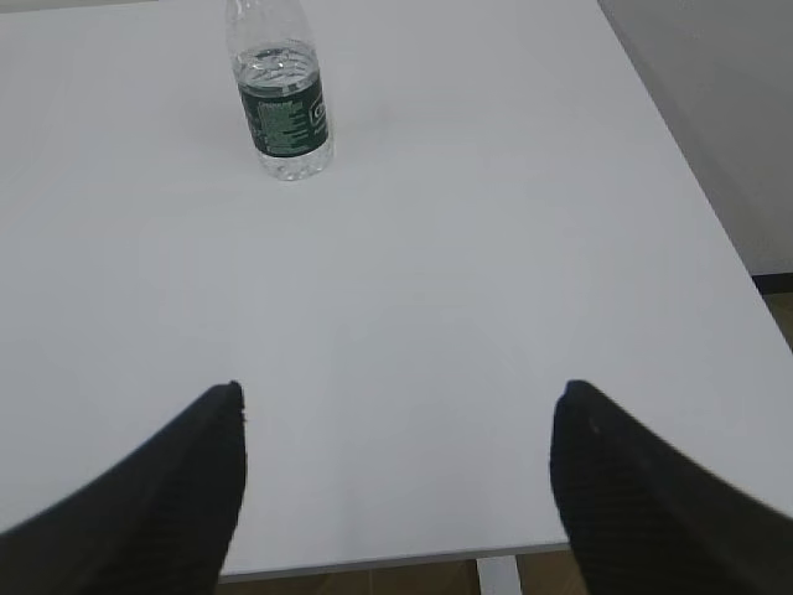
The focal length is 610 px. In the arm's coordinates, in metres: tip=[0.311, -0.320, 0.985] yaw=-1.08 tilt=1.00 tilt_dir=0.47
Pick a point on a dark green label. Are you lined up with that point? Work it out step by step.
Dark green label: at (284, 119)
Where the gripper would land if it went straight down: (377, 563)
Error right in the image ≈ -0.066 m
Error up in the image ≈ 0.289 m
Image right, in the arm's axes = (cos(yaw), sin(yaw)) = (cos(-1.08), sin(-1.08)) = (0.471, -0.882)
Image up, in the arm's axes = (-sin(yaw), cos(yaw)) = (0.882, 0.471)
Move = error right * image right + error up * image up = -0.066 * (0.471, -0.882) + 0.289 * (0.882, 0.471) = (0.224, 0.194) m
New position = tip + move = (0.311, -0.320) + (0.224, 0.194) = (0.535, -0.126) m
Distance to move = sqrt(0.224^2 + 0.194^2) = 0.296 m
Lined up (within 0.02 m)? 0.296 >= 0.02, so no
